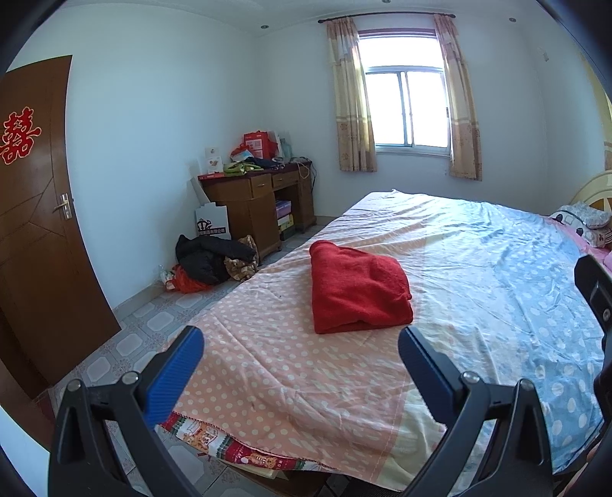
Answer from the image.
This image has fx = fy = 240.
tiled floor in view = Yes
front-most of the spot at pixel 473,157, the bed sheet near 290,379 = The bed sheet near 290,379
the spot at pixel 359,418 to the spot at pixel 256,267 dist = 1.62 meters
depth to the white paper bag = 1.90 meters
